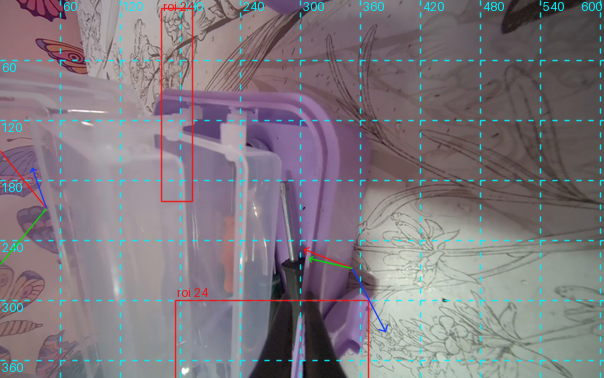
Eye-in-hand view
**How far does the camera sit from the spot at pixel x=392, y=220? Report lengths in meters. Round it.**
0.14 metres

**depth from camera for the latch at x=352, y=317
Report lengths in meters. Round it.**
0.15 metres

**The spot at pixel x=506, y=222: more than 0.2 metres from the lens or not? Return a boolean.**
False

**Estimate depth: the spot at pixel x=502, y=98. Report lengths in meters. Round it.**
0.10 metres

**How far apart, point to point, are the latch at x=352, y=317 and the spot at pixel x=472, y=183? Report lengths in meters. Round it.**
0.11 metres

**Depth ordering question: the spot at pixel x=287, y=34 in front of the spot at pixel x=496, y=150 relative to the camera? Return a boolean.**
False

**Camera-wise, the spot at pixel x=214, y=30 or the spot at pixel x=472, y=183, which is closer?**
The spot at pixel x=472, y=183

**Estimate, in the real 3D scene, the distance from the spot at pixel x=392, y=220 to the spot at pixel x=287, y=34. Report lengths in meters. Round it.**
0.15 metres

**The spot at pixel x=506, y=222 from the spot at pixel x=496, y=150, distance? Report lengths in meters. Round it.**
0.03 metres

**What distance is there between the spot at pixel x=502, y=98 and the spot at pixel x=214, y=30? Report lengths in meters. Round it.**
0.23 metres

